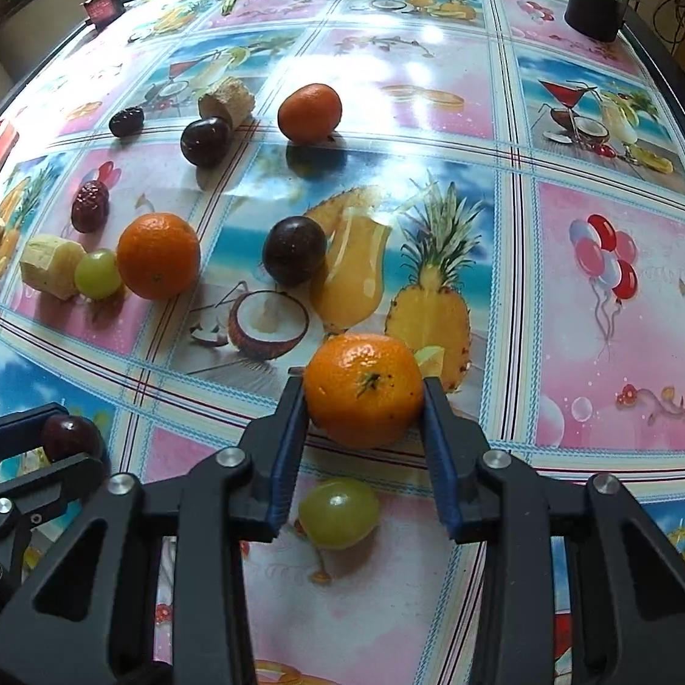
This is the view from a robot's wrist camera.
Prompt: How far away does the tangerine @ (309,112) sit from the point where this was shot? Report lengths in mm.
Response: 165

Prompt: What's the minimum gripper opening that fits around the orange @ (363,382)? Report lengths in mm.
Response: 35

